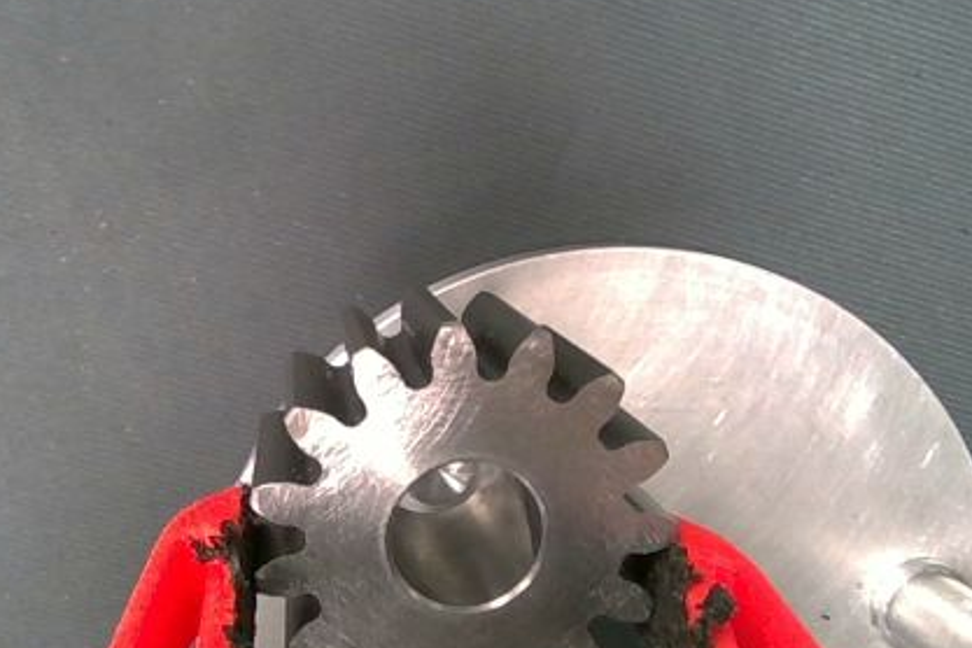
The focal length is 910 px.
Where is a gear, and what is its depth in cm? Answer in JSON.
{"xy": [509, 544], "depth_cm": 9.0}
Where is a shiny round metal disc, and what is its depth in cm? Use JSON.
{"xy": [819, 453], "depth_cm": 14.5}
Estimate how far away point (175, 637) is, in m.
0.07
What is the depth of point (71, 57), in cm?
13.7
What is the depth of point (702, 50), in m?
0.14
